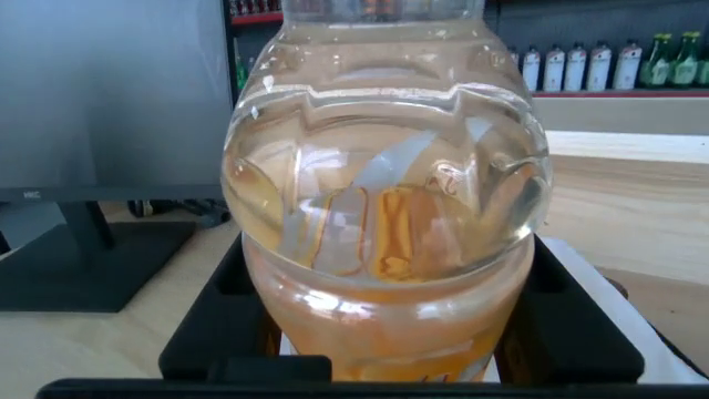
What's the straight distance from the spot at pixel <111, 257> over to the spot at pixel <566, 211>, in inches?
20.2
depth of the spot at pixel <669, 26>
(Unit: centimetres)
146.4
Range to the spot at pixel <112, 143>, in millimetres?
380
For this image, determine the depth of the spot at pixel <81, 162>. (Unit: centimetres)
39.1
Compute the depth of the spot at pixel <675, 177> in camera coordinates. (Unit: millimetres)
309
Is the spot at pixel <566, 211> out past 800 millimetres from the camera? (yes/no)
no
